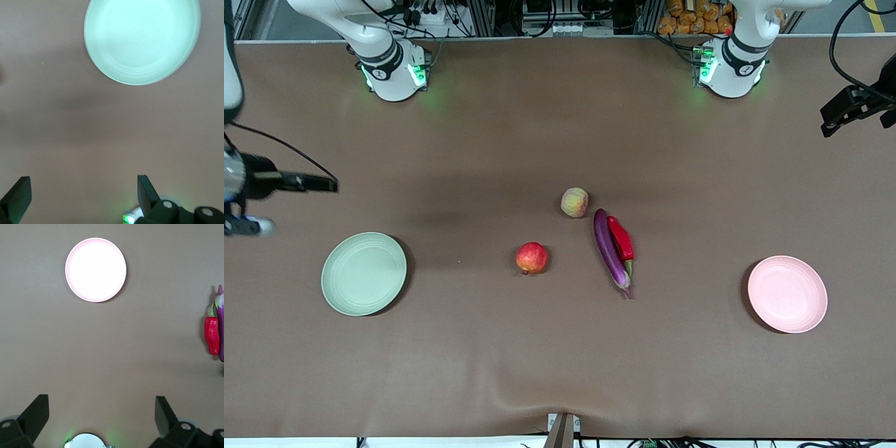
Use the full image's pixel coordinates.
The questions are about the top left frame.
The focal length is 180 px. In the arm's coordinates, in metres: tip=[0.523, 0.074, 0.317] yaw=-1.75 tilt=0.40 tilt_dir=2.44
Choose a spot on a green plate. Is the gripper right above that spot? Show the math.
Green plate: at (142, 37)
Where the gripper would land: (117, 81)
Gap right in the picture ≈ 0.048 m
Gap up in the picture ≈ 0.098 m
Picture right, in the arm's axes = (cos(yaw), sin(yaw)) = (cos(-1.75), sin(-1.75)) = (-0.178, -0.984)
Picture up, in the arm's axes = (-sin(yaw), cos(yaw)) = (0.984, -0.178)
Move = gap right × picture right + gap up × picture up = 0.048 × (-0.178, -0.984) + 0.098 × (0.984, -0.178) = (0.088, -0.065) m
New position = tip + move = (0.523, 0.074) + (0.088, -0.065) = (0.611, 0.009) m
Distance to move = √(0.088² + (-0.065)²) = 0.109 m
Lined up (within 0.02 m)? 0.109 ≥ 0.02, so no
